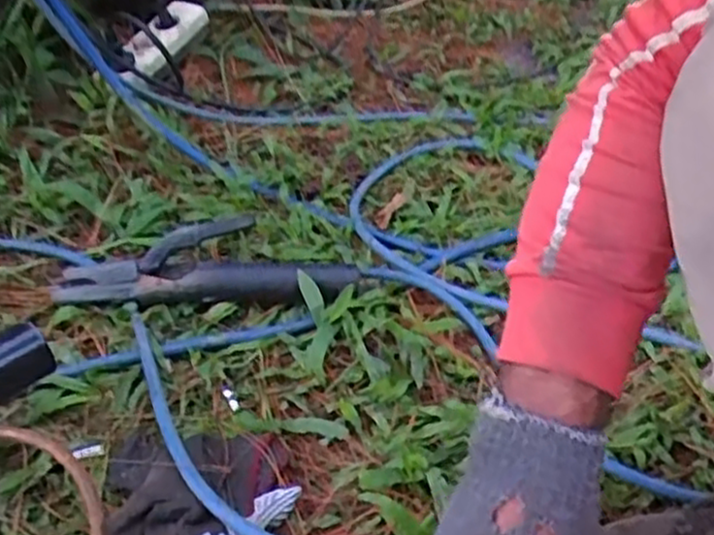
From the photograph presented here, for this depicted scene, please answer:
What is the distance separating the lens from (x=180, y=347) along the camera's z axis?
665 millimetres

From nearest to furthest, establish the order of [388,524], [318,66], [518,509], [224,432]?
[518,509], [388,524], [224,432], [318,66]

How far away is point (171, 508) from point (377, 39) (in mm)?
781

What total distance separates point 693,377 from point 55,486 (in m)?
0.510

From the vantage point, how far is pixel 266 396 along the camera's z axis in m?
0.635

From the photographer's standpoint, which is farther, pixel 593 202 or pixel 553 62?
pixel 553 62

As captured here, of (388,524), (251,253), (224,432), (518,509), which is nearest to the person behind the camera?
(518,509)

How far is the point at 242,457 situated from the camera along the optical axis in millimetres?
575

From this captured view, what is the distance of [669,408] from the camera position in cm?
63.0

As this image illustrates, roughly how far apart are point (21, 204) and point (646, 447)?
628mm

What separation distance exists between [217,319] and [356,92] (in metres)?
0.429

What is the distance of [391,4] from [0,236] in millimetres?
677

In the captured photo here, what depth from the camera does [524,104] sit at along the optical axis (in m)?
0.994

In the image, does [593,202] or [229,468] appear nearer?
[593,202]

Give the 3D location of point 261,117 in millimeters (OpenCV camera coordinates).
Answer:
(-118, -184, 938)

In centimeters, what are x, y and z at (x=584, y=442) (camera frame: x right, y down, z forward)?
(11.1, 8.6, 37.6)

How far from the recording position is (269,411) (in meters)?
0.629

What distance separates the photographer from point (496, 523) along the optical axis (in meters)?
0.371

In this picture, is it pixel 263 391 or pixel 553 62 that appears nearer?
pixel 263 391

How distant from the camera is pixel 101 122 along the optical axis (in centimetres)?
88.3

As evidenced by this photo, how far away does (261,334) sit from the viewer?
2.231 feet

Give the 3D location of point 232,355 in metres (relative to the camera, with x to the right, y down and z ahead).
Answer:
(-0.108, 0.076, 0.658)

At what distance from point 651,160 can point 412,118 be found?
0.603 metres
